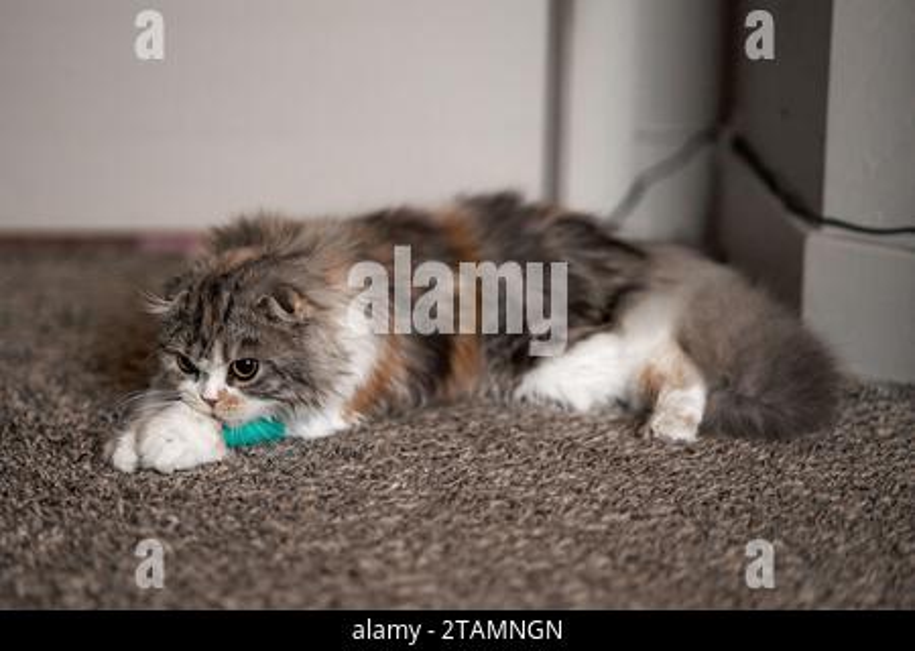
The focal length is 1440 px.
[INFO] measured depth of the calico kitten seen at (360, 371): 88.9 centimeters.
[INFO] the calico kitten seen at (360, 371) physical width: 12.1 centimeters.
